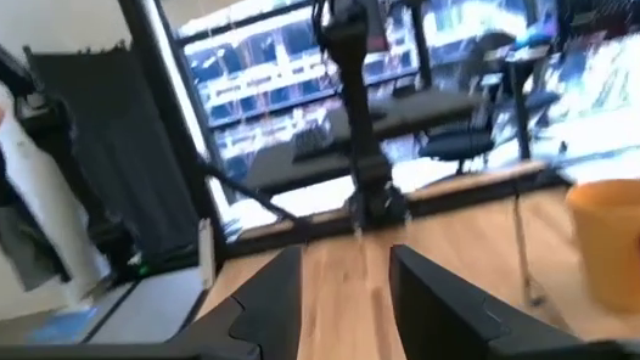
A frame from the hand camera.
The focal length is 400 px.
Prompt: I'd like the distance from the camera to the point at (85,314). [centimetres]
Response: Approximately 295 cm.

Prompt: How far away from the viewer does the point at (360,316) sit (centimetres)?
Response: The camera is 59 cm from the point at (360,316).

Prompt: Does the point at (442,96) or the point at (445,148) sit farther from the camera?
Response: The point at (445,148), it's more distant.

Prompt: Could you check which is nearer to the camera, the point at (538,260) or the point at (86,332)?
Response: The nearer one is the point at (538,260).

Prompt: Estimate the distance that separates the point at (360,316) and the point at (538,260). [centimetres]
Response: Somewhere around 29 cm.

Prompt: Distance of the point at (189,40) from camera < 520 cm?
Response: Yes

Prompt: Between the point at (189,40) and the point at (442,96), how far is it (centimetres)?
Response: It's about 344 cm.

